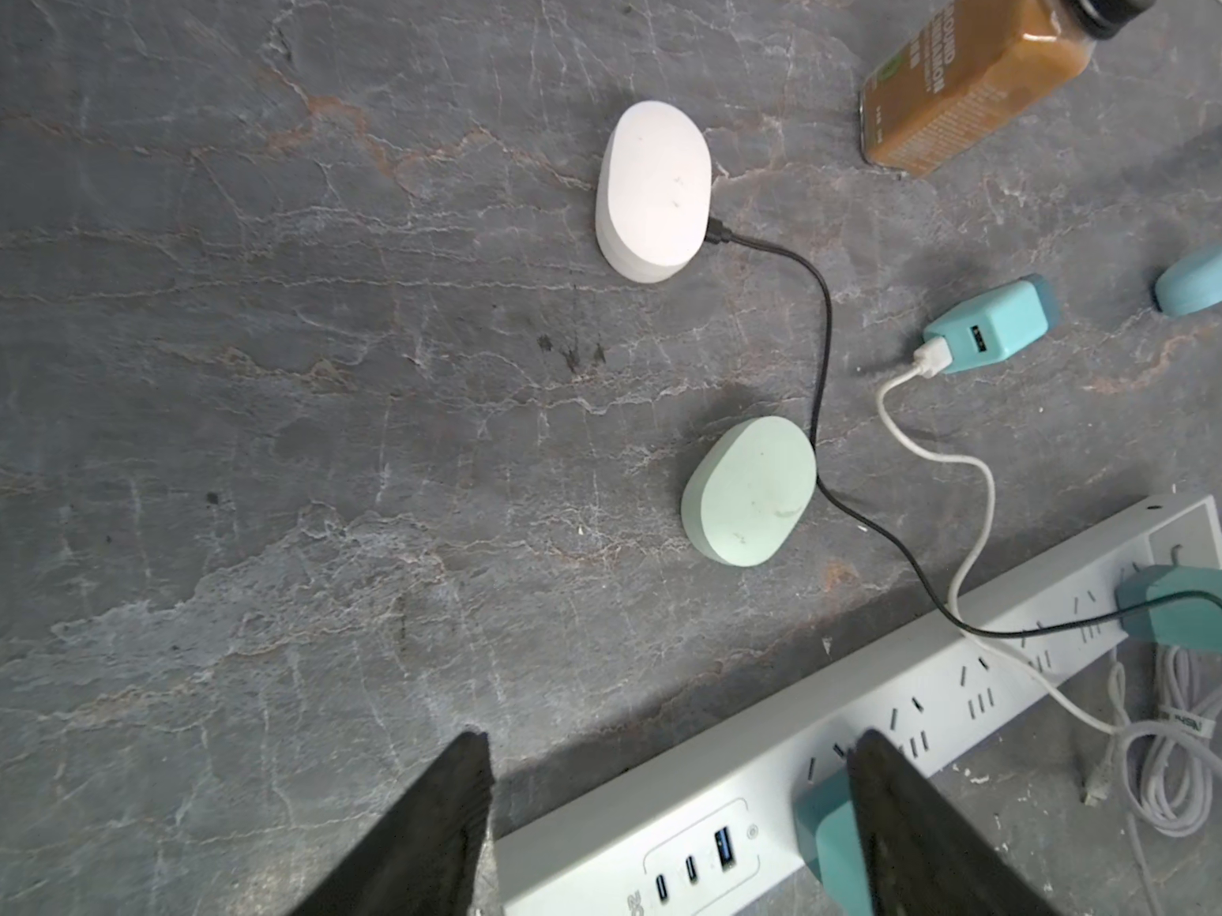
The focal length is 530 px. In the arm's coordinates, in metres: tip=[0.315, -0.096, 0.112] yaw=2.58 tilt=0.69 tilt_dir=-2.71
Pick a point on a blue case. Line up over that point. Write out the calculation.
Blue case: pixel (1205, 277)
Where the gripper would land: (547, 624)
Offset right in the image ≈ 0.408 m
Offset up in the image ≈ 0.174 m
Image right, in the arm's axes = (cos(yaw), sin(yaw)) = (cos(2.58), sin(2.58)) = (-0.846, 0.533)
Image up, in the arm's axes = (-sin(yaw), cos(yaw)) = (-0.533, -0.846)
Move = offset right * image right + offset up * image up = 0.408 * (-0.846, 0.533) + 0.174 * (-0.533, -0.846) = (-0.438, 0.070) m
New position = tip + move = (0.315, -0.096) + (-0.438, 0.070) = (-0.123, -0.026) m
Distance to move = sqrt((-0.438)^2 + 0.070^2) = 0.444 m
Lined up already (within 0.02 m)? 0.444 >= 0.02, so no
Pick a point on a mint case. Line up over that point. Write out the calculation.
Mint case: pixel (751, 490)
Where the gripper would land: (547, 624)
Offset right in the image ≈ 0.070 m
Offset up in the image ≈ 0.045 m
Image right, in the arm's axes = (cos(yaw), sin(yaw)) = (cos(2.58), sin(2.58)) = (-0.846, 0.533)
Image up, in the arm's axes = (-sin(yaw), cos(yaw)) = (-0.533, -0.846)
Move = offset right * image right + offset up * image up = 0.070 * (-0.846, 0.533) + 0.045 * (-0.533, -0.846) = (-0.083, -0.001) m
New position = tip + move = (0.315, -0.096) + (-0.083, -0.001) = (0.232, -0.097) m
Distance to move = sqrt((-0.083)^2 + (-0.001)^2) = 0.083 m
Lined up already (within 0.02 m)? 0.083 >= 0.02, so no
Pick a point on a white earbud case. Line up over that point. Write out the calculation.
White earbud case: pixel (652, 190)
Where the gripper would land: (547, 624)
Offset right in the image ≈ 0.030 m
Offset up in the image ≈ 0.146 m
Image right, in the arm's axes = (cos(yaw), sin(yaw)) = (cos(2.58), sin(2.58)) = (-0.846, 0.533)
Image up, in the arm's axes = (-sin(yaw), cos(yaw)) = (-0.533, -0.846)
Move = offset right * image right + offset up * image up = 0.030 * (-0.846, 0.533) + 0.146 * (-0.533, -0.846) = (-0.103, -0.108) m
New position = tip + move = (0.315, -0.096) + (-0.103, -0.108) = (0.212, -0.204) m
Distance to move = sqrt((-0.103)^2 + (-0.108)^2) = 0.149 m
Lined up already (within 0.02 m)? 0.149 >= 0.02, so no
